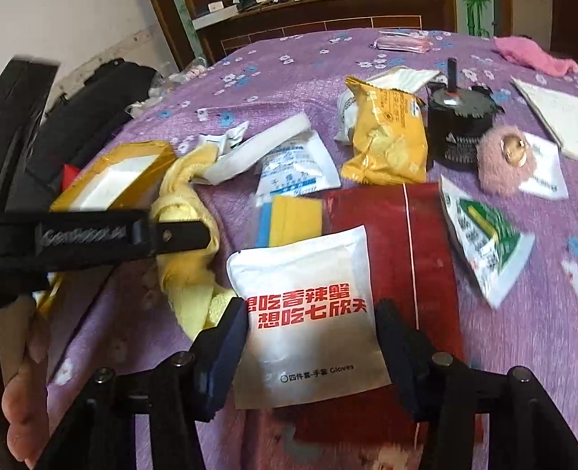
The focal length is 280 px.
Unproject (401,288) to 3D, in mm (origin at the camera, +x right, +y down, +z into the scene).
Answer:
(54, 26, 128)

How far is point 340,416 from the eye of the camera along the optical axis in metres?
0.105

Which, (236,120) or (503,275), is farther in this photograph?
(236,120)

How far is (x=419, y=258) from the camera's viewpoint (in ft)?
0.446

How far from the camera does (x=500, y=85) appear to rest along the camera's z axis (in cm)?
27.3

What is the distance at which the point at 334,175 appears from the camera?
7.85 inches

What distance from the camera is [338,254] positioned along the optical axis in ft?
0.434

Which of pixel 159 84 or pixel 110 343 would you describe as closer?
pixel 110 343

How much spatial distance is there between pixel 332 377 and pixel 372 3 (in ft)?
4.006

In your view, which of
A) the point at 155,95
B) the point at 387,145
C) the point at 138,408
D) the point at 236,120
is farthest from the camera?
the point at 155,95

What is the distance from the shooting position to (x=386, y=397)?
0.103 meters

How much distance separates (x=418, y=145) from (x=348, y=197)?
0.064 metres

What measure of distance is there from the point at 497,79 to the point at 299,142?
1.094 feet

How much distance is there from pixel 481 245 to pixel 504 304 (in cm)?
3.8

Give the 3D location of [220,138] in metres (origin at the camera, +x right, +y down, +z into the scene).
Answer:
(-0.072, -0.099, 0.277)

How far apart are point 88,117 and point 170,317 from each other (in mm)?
1309

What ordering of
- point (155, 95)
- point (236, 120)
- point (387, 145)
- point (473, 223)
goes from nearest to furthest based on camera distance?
point (473, 223) → point (387, 145) → point (236, 120) → point (155, 95)

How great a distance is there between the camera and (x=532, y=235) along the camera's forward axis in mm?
132

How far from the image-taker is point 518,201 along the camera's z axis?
0.522 feet

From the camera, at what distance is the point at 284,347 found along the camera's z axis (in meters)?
0.114

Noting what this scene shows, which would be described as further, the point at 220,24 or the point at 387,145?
the point at 220,24

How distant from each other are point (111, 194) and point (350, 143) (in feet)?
0.991

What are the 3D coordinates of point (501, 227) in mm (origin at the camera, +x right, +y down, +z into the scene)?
(124, -4, 133)
